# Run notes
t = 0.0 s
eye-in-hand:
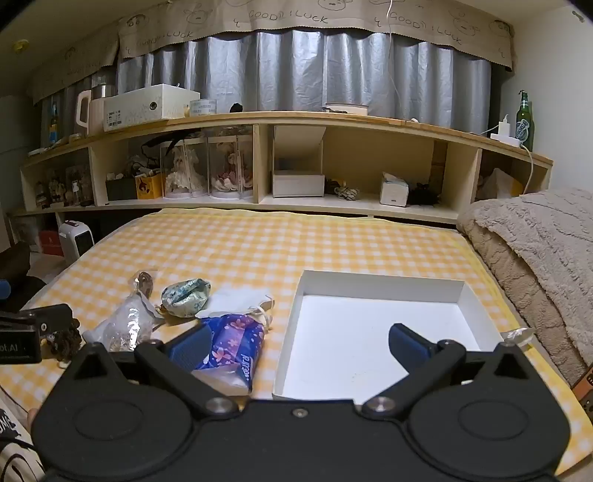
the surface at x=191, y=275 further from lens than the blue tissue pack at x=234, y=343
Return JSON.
{"estimate": true}

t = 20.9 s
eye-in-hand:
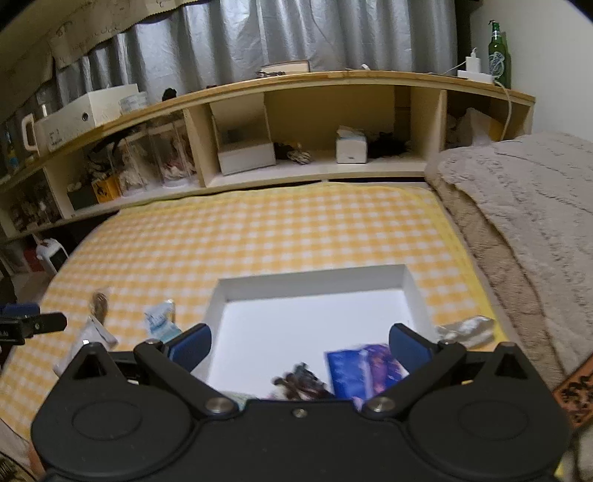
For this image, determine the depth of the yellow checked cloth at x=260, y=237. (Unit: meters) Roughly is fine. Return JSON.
{"estimate_m": 0.60}

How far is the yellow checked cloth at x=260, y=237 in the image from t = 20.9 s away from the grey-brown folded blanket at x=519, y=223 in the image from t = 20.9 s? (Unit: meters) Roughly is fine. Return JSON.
{"estimate_m": 0.52}

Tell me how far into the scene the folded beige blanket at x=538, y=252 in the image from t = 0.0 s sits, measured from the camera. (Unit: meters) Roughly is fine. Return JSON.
{"estimate_m": 0.42}

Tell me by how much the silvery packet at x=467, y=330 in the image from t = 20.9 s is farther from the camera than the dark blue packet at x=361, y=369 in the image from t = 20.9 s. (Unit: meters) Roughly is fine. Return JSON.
{"estimate_m": 0.07}

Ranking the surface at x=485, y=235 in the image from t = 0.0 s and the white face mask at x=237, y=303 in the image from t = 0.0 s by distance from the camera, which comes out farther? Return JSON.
{"estimate": "surface at x=485, y=235 in the image from t = 0.0 s"}

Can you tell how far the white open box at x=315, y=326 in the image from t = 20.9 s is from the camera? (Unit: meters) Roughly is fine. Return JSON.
{"estimate_m": 0.41}

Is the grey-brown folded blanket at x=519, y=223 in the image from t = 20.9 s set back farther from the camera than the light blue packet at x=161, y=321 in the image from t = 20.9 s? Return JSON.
{"estimate": false}

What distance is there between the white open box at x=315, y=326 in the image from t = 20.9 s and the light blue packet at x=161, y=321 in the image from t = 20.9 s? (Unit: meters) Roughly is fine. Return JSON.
{"estimate_m": 0.27}

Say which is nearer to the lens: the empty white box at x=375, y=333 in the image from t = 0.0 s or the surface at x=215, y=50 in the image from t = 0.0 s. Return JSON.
{"estimate": "empty white box at x=375, y=333 in the image from t = 0.0 s"}

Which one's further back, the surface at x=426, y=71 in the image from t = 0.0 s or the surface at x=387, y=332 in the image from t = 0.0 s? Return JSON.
{"estimate": "surface at x=426, y=71 in the image from t = 0.0 s"}

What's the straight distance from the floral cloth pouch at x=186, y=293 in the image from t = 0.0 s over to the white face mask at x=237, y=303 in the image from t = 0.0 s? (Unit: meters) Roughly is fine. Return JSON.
{"estimate_m": 0.09}

